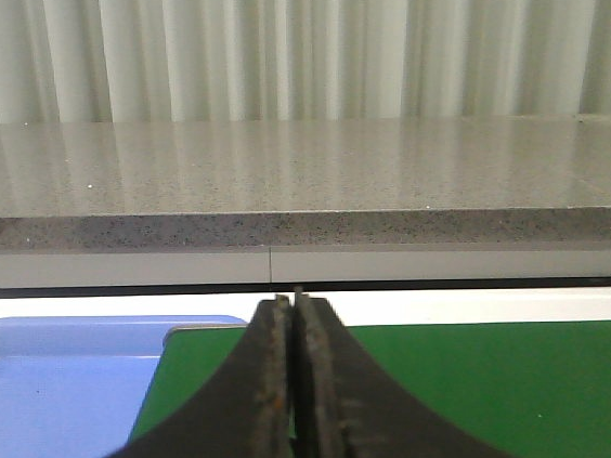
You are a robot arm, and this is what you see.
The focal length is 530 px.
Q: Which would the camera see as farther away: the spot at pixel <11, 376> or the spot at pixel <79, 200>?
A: the spot at pixel <79, 200>
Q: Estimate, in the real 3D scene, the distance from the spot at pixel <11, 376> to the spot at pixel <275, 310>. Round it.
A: 43 cm
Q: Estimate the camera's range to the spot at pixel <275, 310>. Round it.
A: 11 cm
